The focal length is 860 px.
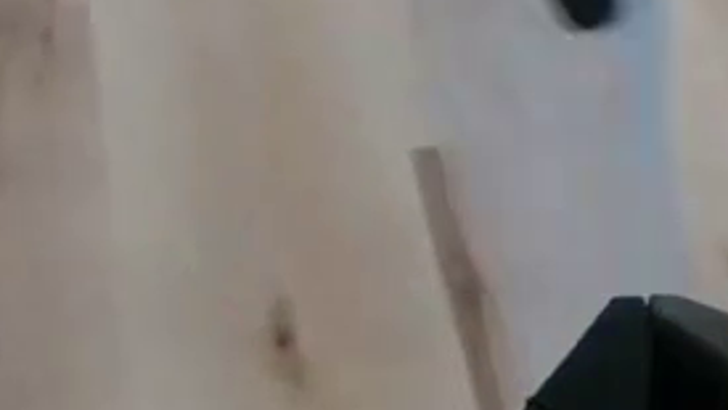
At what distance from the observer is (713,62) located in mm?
317

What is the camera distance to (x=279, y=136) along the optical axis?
285 mm

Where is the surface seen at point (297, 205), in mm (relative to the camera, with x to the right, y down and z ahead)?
(-19, 0, 277)

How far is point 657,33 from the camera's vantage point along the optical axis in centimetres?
32.0

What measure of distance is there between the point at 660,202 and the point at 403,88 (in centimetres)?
9.8

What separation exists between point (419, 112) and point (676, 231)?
9.8cm

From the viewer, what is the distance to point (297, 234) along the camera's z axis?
0.273 metres

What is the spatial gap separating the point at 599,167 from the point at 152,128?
0.477 feet

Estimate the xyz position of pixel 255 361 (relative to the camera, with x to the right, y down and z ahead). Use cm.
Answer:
(-2.9, 4.4, 25.6)

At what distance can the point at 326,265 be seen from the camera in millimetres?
269

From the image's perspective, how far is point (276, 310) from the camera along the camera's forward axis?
26.3cm

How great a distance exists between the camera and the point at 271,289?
26.5 centimetres

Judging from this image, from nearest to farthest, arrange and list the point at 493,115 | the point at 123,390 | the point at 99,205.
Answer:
the point at 123,390 → the point at 99,205 → the point at 493,115

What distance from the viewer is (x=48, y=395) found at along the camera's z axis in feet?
0.816

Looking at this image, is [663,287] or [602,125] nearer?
[663,287]

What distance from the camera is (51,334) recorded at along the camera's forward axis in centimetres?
25.5

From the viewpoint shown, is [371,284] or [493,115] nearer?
[371,284]

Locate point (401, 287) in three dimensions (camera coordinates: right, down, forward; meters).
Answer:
(0.012, 0.025, 0.269)

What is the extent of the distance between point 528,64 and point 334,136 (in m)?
0.076

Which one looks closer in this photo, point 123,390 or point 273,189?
point 123,390

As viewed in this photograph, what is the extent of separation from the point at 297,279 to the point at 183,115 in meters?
0.064

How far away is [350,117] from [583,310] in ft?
0.325

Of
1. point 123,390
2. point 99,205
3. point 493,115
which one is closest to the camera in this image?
point 123,390
